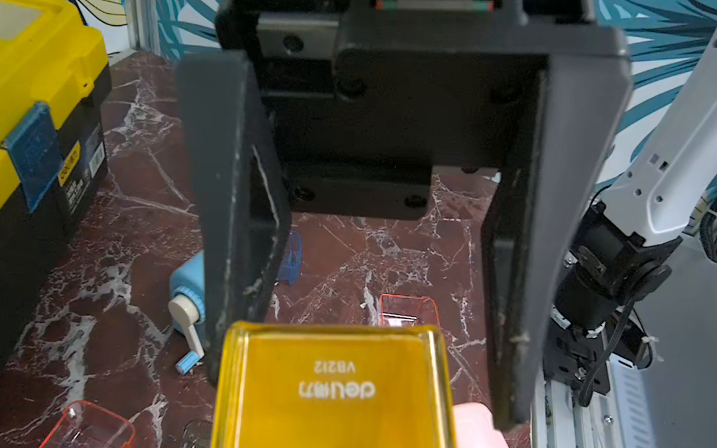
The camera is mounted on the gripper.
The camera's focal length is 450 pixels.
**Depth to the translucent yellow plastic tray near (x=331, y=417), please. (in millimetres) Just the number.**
81

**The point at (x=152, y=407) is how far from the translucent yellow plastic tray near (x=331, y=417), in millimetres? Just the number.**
340

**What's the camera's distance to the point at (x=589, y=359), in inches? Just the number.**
19.5

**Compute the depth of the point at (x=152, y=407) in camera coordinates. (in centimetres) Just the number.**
35.3

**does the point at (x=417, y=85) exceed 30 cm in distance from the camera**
Nope

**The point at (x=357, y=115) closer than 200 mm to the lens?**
Yep

